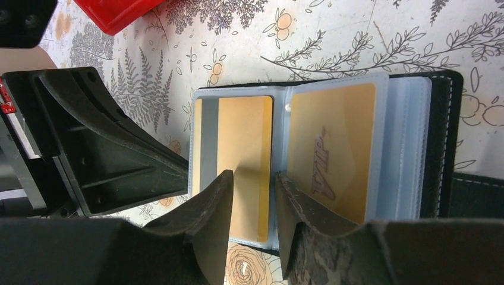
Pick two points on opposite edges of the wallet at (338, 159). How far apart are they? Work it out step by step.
Actual span ≈ 14.2 cm
Endpoints: (189, 172), (454, 150)
Apparent span = √((454 - 189)² + (172 - 150)²) = 266 px
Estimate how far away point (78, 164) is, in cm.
16.8
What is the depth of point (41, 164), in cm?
16.1
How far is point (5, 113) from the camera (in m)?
0.145
